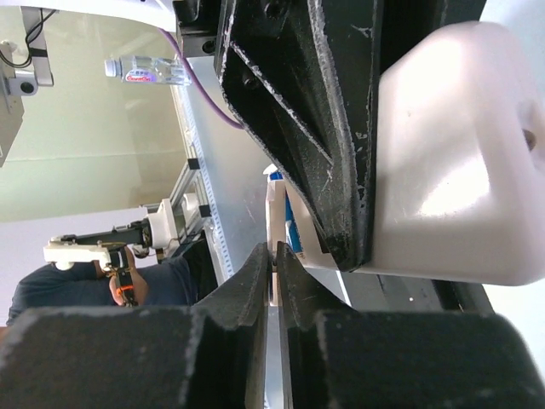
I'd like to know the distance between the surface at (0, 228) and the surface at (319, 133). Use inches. 88.3 inches
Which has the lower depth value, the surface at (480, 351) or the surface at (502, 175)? the surface at (480, 351)
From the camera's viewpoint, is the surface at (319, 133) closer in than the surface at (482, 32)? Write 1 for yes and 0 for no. 0
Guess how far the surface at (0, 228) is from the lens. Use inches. 69.6 inches
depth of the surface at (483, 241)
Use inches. 2.7 inches
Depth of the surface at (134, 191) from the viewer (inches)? 81.1 inches
